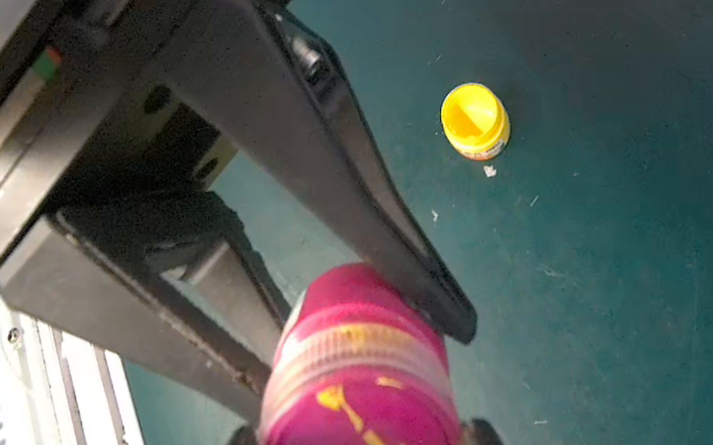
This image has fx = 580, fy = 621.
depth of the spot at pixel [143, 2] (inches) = 4.3
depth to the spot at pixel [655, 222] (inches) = 11.4
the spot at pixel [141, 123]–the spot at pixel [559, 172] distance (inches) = 9.6
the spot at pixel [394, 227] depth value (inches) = 4.7
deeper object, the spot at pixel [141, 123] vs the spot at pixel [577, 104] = spot at pixel [577, 104]
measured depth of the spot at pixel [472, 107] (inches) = 12.0
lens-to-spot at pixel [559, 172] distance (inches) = 12.2
